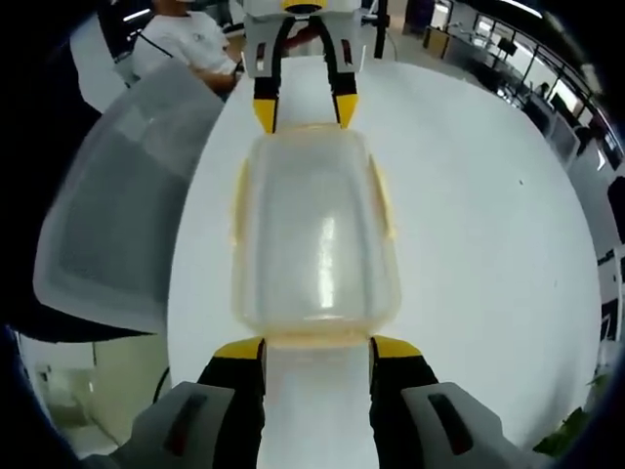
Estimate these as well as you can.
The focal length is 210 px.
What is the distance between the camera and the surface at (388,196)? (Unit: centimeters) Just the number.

22.8

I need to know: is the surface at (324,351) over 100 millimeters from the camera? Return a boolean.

true

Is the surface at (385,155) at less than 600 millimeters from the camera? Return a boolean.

true

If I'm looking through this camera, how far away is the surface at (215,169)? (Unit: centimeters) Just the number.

26.0

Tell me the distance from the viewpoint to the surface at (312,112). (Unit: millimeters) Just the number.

300

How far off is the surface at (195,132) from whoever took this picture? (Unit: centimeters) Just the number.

28.4

